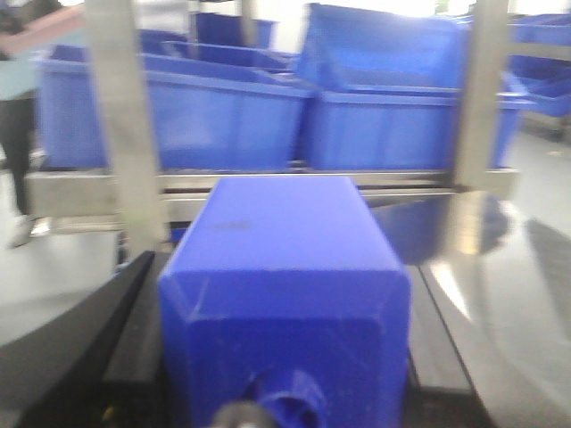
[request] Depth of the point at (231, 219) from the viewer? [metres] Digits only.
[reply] 0.10
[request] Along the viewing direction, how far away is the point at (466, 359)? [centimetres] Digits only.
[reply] 8
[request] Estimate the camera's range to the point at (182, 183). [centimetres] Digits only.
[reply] 76
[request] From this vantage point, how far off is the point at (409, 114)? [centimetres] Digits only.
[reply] 87
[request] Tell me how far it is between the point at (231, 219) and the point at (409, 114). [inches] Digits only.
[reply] 33
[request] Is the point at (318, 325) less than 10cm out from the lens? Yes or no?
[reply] Yes
